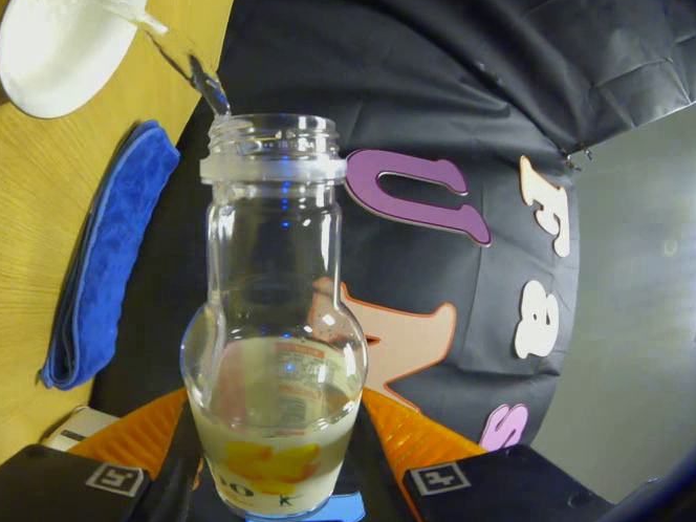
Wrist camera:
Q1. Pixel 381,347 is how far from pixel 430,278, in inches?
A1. About 7.3 inches

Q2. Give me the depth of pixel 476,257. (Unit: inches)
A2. About 28.7 inches

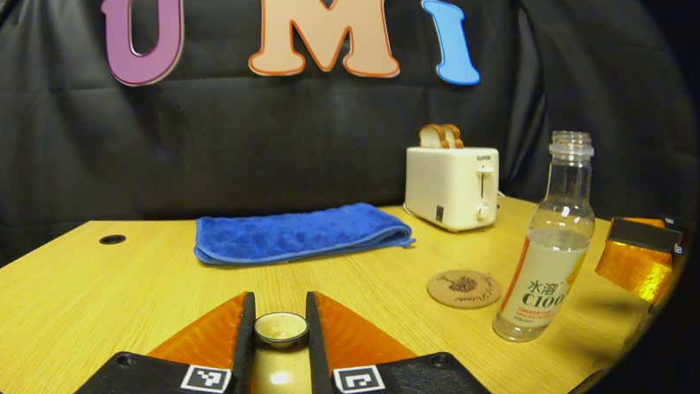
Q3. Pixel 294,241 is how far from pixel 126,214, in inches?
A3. About 17.3 inches

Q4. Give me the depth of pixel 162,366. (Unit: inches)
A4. About 2.1 inches

